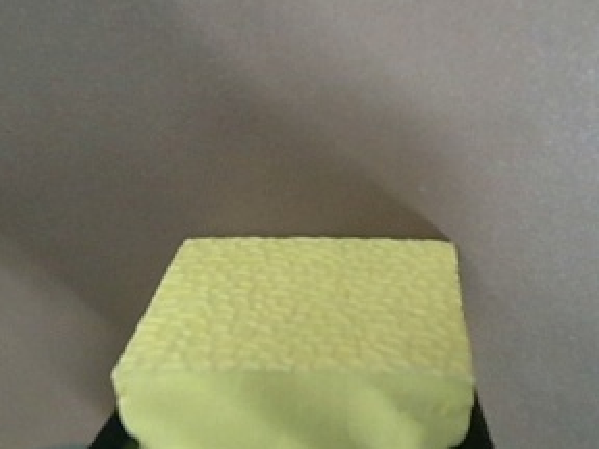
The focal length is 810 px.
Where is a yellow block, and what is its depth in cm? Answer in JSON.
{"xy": [296, 375], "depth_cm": 12.2}
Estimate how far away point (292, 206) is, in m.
0.179
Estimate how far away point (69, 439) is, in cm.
19.5
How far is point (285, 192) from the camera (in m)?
0.178
